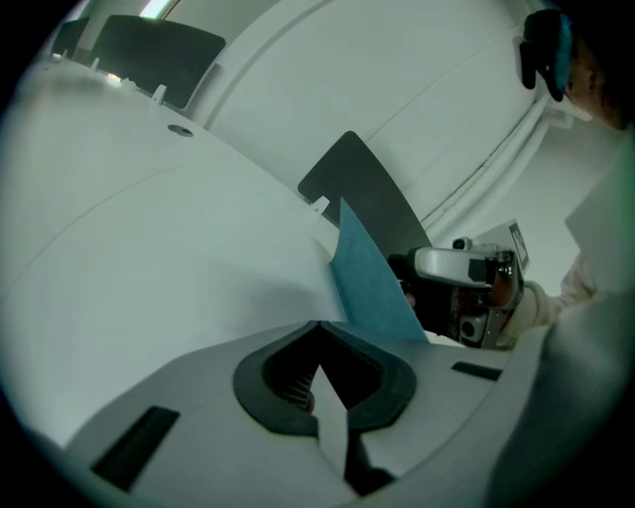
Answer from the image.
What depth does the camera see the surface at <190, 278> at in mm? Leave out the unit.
116

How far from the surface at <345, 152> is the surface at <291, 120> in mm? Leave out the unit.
225

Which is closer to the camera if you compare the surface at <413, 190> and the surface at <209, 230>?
surface at <209, 230>

